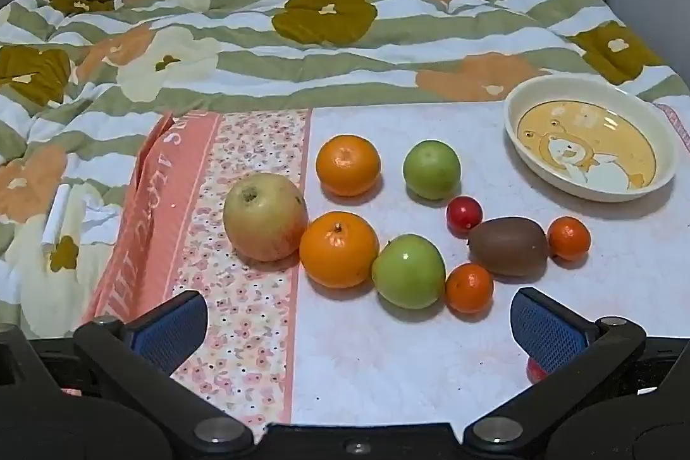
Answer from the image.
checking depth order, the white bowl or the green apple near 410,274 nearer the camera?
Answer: the green apple
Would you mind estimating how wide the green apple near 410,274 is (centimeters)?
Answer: ~5.4 cm
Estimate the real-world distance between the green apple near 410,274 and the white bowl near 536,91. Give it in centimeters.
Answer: ~30.6 cm
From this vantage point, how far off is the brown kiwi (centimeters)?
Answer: ~35.4 cm
